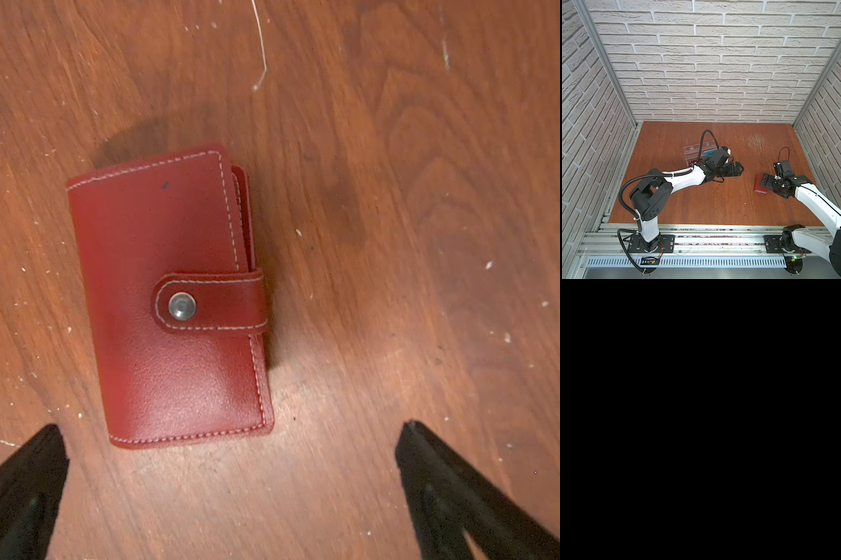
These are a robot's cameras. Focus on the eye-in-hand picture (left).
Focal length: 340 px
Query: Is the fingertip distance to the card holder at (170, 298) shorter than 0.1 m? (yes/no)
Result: Yes.
